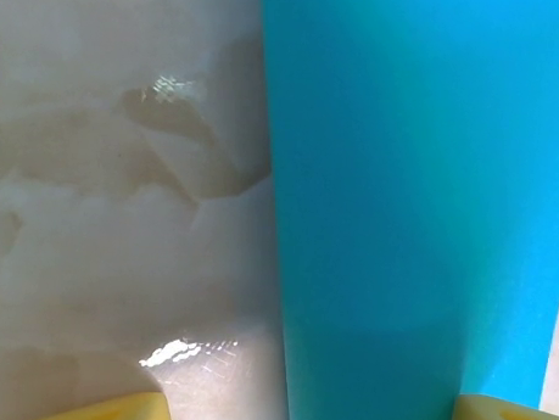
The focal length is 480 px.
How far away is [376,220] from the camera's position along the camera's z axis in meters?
0.08

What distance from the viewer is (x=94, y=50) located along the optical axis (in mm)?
71

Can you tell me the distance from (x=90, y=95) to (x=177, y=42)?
1.5 centimetres

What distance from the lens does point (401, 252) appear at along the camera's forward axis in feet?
0.26

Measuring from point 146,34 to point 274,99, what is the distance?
21 millimetres

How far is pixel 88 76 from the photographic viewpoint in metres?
0.07

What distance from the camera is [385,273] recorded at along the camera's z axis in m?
0.08

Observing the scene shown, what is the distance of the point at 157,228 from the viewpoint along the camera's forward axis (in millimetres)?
82

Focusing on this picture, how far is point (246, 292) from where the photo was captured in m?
0.09

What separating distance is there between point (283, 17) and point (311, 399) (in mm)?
70

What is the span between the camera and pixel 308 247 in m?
0.08

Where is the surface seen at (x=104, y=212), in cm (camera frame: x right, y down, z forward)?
(-2.8, 0.0, 7.8)

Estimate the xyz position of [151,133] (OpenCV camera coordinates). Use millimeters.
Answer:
(-20, -12, 77)

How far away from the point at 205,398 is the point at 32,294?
3.9cm

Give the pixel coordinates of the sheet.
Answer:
(436, 188)
